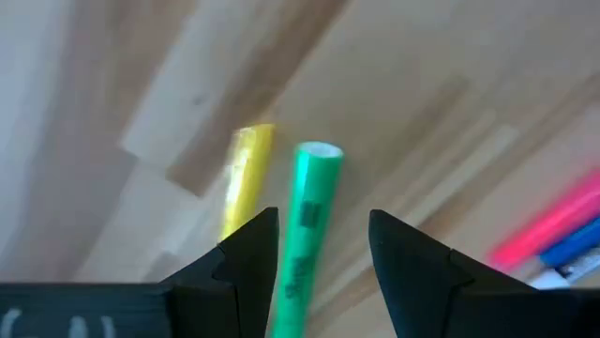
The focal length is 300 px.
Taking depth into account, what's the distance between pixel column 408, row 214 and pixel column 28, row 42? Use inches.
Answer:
7.1 inches
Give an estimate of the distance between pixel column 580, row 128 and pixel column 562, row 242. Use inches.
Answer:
2.1 inches
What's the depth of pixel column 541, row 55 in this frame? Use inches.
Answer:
4.5 inches
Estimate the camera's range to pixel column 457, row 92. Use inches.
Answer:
4.8 inches
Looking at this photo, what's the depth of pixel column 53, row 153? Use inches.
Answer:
5.6 inches
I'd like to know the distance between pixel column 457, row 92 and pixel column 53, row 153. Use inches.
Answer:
7.2 inches
